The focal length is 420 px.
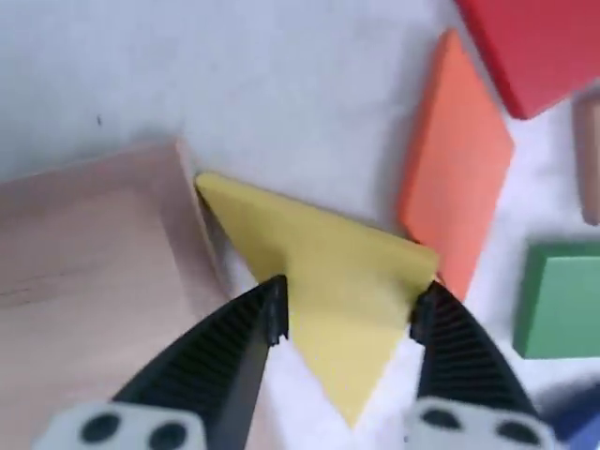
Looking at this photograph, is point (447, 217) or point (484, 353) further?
point (447, 217)

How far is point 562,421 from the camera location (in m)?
0.143

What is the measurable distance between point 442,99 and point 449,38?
0.013 meters

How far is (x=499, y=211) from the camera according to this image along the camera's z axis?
0.117 m

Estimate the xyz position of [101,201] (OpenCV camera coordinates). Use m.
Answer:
(-0.054, -0.006, 0.111)

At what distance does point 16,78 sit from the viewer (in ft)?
0.331

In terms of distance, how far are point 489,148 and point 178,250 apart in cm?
8.7

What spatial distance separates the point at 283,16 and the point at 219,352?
0.078 m

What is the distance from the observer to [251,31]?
9.9 centimetres

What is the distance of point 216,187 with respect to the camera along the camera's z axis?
0.109m

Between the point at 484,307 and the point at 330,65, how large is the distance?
8.3 cm

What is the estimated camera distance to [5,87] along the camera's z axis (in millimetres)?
101

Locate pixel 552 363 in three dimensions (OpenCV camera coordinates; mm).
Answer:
(77, 44, 135)

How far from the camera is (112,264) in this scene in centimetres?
11.8

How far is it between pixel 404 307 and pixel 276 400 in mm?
54

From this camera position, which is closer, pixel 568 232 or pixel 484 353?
pixel 484 353

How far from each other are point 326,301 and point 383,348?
2.4 cm

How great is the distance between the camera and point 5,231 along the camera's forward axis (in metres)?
0.114

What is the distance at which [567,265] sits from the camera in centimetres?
11.8

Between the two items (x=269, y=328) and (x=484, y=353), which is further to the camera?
(x=269, y=328)

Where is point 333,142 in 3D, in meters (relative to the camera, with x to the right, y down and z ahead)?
(0.006, -0.021, 0.109)
